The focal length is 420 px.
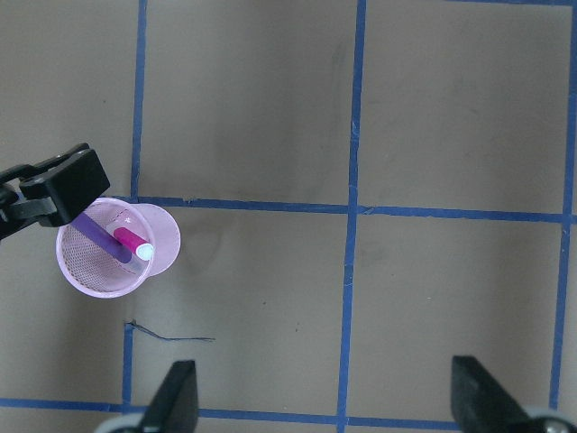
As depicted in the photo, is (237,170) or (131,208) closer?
(131,208)

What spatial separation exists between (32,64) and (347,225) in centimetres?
39.8

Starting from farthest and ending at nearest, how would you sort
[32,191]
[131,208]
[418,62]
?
[418,62], [131,208], [32,191]

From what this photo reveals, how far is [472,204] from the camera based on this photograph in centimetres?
46.7

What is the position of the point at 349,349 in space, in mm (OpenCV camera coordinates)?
(68, 150, 476)

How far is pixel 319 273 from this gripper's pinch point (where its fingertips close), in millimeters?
314

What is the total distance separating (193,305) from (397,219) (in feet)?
0.820

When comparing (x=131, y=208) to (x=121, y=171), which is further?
(x=121, y=171)

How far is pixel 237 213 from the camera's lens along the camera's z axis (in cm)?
47.2

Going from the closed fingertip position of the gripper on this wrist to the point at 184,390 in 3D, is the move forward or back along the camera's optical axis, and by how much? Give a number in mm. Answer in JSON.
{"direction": "back", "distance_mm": 31}

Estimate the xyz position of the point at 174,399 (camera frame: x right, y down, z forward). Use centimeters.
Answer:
(-3.3, 5.2, 12.0)

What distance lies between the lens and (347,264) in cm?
47.2

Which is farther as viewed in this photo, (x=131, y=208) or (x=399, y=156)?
(x=399, y=156)

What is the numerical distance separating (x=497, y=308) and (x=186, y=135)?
1.311 feet

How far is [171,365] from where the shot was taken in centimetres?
48.9

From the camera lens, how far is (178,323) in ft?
1.568

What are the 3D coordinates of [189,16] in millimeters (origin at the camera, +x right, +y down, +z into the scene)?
(-110, -223, 462)

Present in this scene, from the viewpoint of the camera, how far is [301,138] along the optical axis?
467 millimetres

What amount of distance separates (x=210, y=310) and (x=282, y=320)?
3.26 inches

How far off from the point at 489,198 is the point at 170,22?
40.5cm

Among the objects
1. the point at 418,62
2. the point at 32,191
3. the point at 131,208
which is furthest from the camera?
the point at 418,62

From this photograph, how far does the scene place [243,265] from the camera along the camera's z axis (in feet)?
1.555

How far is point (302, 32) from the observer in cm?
46.2

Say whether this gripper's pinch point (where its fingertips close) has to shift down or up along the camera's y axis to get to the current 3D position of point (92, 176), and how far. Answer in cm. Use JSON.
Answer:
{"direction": "up", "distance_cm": 8.8}

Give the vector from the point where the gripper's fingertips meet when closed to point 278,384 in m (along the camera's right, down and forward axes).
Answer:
(-0.025, 0.133, 0.319)

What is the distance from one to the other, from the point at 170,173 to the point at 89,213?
103mm

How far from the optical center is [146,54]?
0.465 m
